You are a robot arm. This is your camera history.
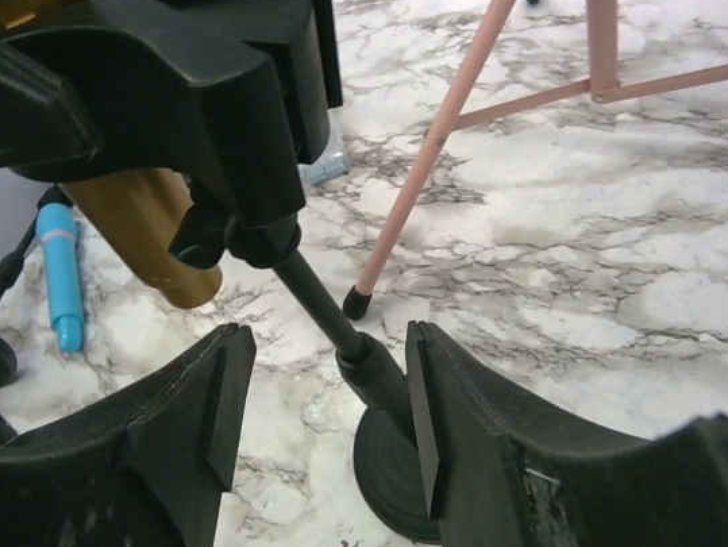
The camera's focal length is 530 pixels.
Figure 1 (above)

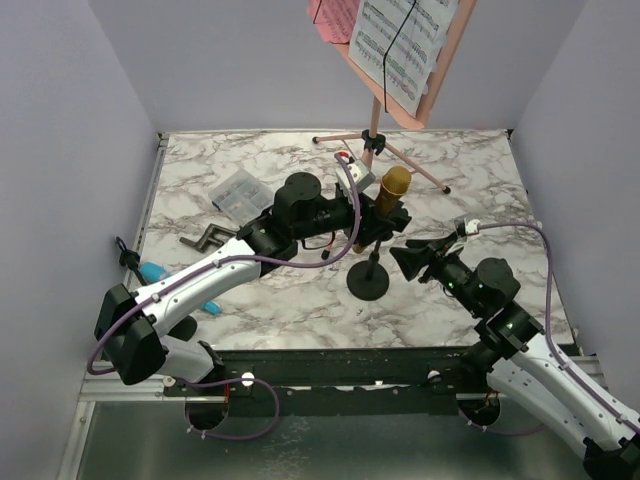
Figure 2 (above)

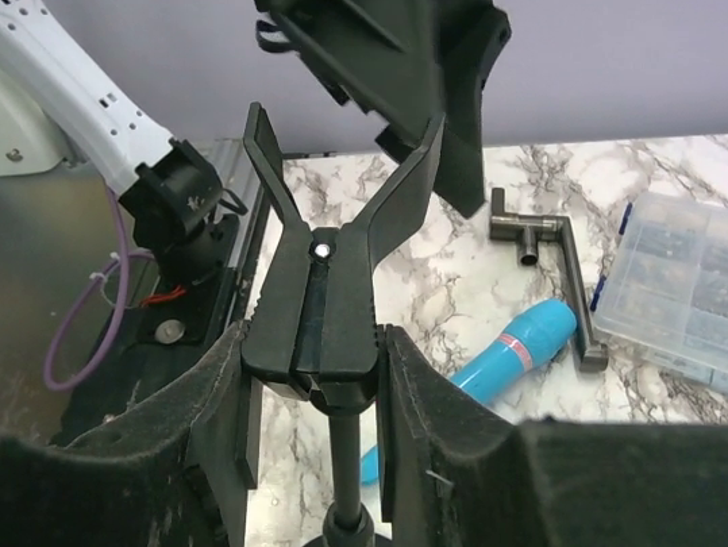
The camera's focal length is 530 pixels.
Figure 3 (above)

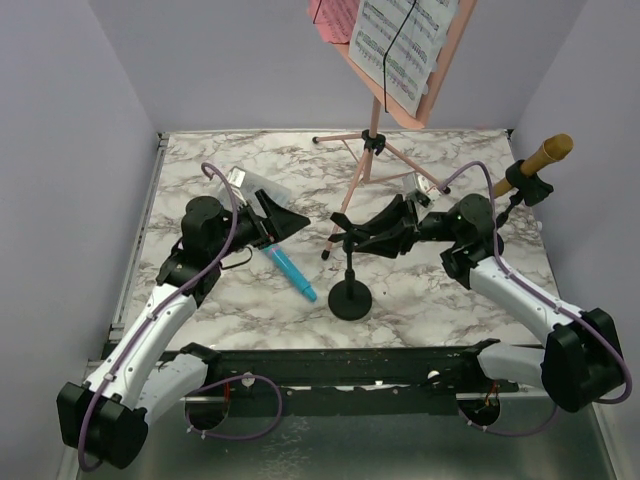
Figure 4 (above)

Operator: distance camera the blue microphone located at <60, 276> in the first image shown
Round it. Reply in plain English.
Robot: The range from the camera to the blue microphone located at <60, 276> in the first image shown is 57 cm.
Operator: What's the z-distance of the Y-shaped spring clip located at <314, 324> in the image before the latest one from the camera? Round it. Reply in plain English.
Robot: Measured from the camera, the Y-shaped spring clip located at <314, 324> in the image before the latest one is 13 cm away.
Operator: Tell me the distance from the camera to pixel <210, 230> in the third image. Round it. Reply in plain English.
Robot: The image puts pixel <210, 230> in the third image at a depth of 58 cm.
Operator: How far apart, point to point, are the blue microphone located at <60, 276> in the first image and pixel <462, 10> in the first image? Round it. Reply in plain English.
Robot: The distance separating the blue microphone located at <60, 276> in the first image and pixel <462, 10> in the first image is roughly 56 cm.
